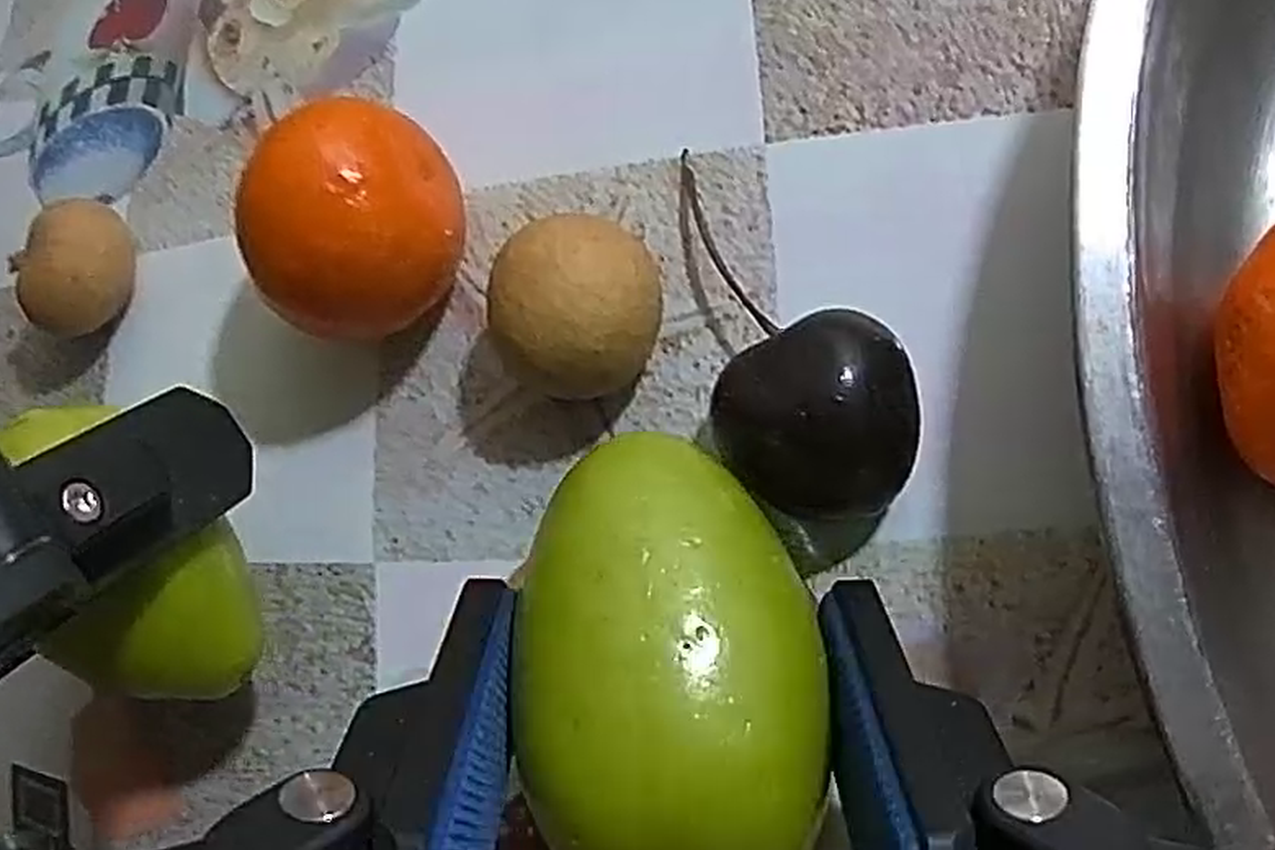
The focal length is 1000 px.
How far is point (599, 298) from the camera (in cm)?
13.3
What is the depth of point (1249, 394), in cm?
10.5
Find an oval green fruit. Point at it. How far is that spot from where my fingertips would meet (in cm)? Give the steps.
Where the fingertips would meet: at (667, 629), depth: about 12.9 cm
Oval green fruit: at (667, 685), depth: about 9.6 cm
Forward = object depth - fingertip depth = 9.6 - 12.9 = -3.3 cm
Right of the fingertips: about 0.0 cm
Down from the fingertips: about -0.3 cm
Total distance = sqrt(forward^2 + right^2 + down^2) = sqrt((-3.3)^2 + 0.0^2 + (-0.3)^2) = 3.3 cm
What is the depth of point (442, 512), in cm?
15.3
